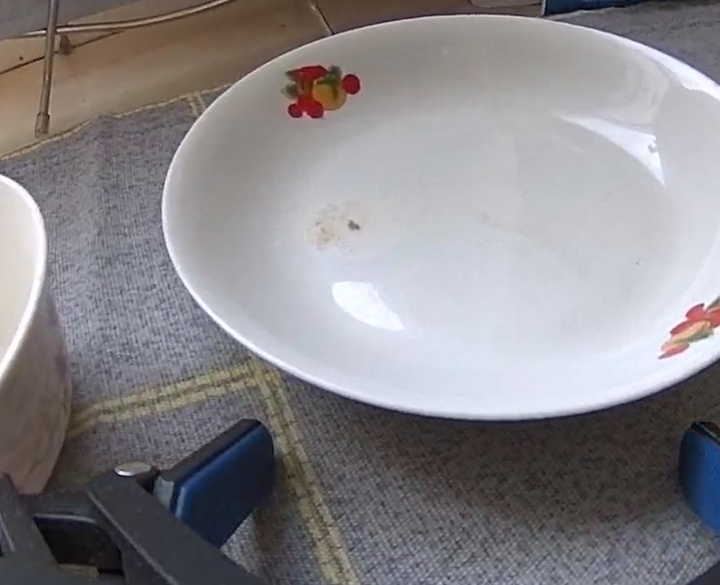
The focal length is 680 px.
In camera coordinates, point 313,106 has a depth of twenty-four centimetres.
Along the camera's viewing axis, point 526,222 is twenty centimetres out.
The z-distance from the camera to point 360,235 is twenty-one centimetres.
